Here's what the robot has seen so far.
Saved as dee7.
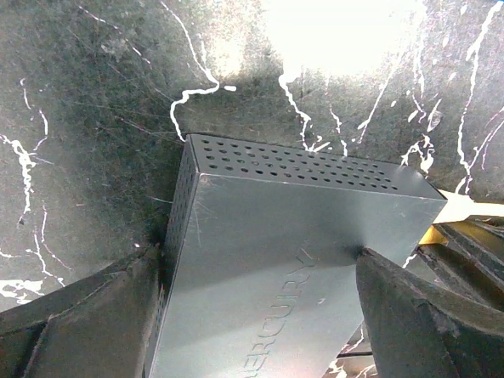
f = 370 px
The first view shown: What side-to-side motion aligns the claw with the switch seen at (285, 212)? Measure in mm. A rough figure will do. Right 9 millimeters.
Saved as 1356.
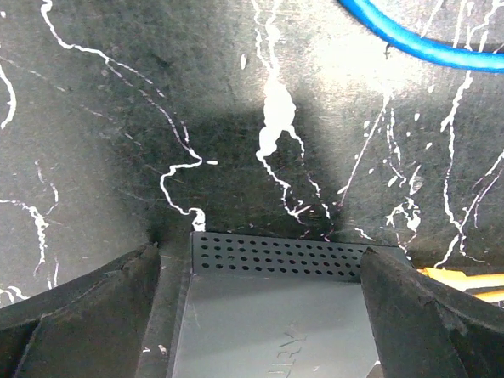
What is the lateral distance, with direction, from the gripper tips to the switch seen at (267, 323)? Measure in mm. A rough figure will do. Right 4 millimeters.
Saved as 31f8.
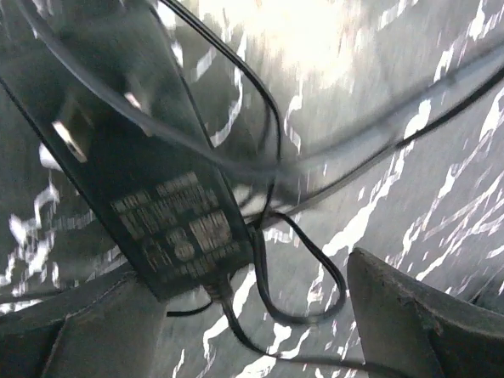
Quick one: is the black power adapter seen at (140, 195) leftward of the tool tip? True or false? True.
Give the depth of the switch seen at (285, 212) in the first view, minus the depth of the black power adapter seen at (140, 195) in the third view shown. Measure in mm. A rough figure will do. 29 millimeters.
